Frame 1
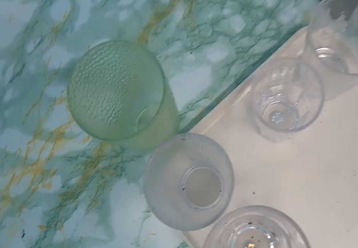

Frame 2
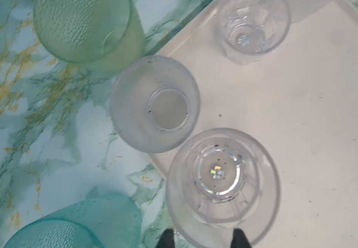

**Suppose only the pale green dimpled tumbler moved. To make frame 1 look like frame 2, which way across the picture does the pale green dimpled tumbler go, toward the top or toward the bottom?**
toward the top

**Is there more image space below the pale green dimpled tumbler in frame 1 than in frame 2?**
no

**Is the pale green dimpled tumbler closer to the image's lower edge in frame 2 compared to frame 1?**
no

